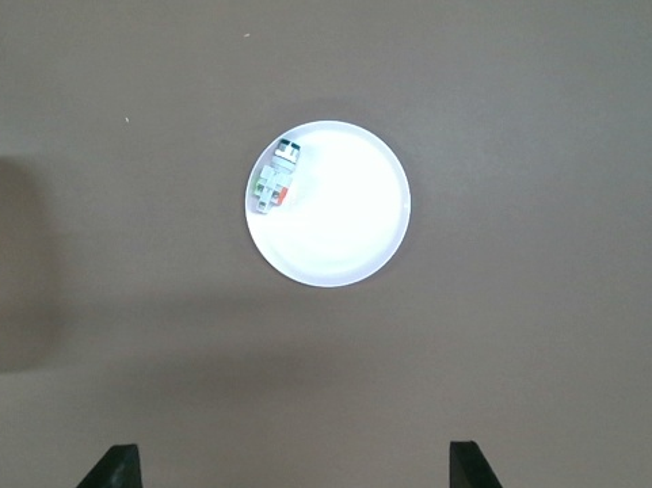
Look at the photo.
Input: how far do I still have to push forward to be even with the plate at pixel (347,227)
Output: 44.3 cm.
Input: what's the side-to-side gap from the fingers to the plate
Output: Right 3.5 cm.
Input: wrist view, how much up or down to line the jaws with the plate?
Output: Up 4.9 cm.
